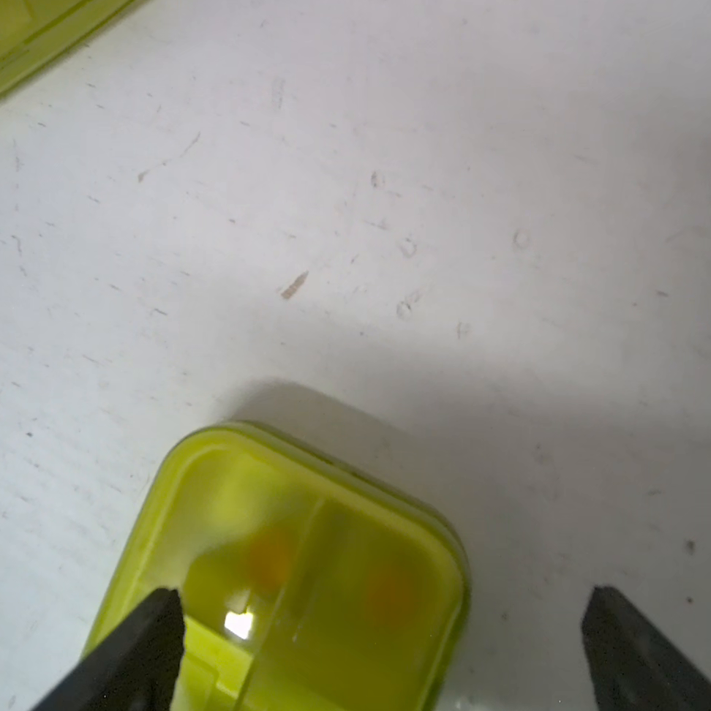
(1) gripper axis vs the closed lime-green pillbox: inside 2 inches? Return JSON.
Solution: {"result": true}
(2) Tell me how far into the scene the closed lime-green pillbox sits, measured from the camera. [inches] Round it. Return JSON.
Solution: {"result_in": 4}
